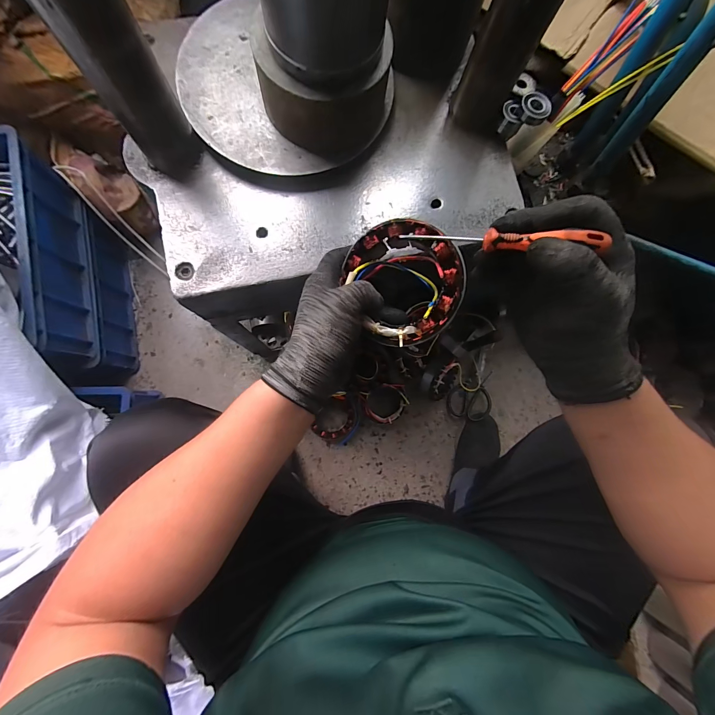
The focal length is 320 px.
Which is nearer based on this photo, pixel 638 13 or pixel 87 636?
pixel 87 636

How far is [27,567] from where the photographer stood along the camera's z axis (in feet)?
1.290

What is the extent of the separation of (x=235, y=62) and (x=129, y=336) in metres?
0.656

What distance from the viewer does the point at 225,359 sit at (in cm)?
82.1

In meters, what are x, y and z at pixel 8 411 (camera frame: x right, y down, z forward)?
(-0.502, 0.078, 0.461)

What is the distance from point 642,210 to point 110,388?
62.43 inches

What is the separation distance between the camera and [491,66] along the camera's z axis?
36.9 centimetres

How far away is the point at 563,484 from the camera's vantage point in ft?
1.290

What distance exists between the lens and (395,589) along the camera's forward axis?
0.954 ft

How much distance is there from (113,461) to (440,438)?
701 mm

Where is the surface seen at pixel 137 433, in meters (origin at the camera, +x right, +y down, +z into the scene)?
(-0.224, 0.078, 0.326)

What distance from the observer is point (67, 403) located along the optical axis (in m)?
0.528

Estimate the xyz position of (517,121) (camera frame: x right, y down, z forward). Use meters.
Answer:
(0.207, -0.306, 0.415)

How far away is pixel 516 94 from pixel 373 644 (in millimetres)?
620

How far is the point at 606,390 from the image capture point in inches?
10.05

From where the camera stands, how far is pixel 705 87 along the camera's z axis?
445mm

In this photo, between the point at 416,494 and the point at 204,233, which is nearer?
the point at 204,233

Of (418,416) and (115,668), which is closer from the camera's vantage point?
(115,668)

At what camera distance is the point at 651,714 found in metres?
0.188

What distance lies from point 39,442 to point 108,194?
544mm

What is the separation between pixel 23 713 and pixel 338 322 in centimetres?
29.2

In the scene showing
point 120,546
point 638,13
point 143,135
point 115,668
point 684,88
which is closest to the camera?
point 115,668

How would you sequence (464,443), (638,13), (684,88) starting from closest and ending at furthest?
(638,13)
(684,88)
(464,443)
